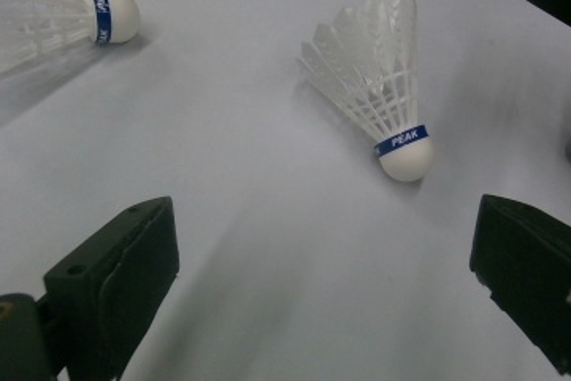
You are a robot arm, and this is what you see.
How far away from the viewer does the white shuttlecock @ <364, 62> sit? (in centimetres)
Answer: Approximately 15 cm.
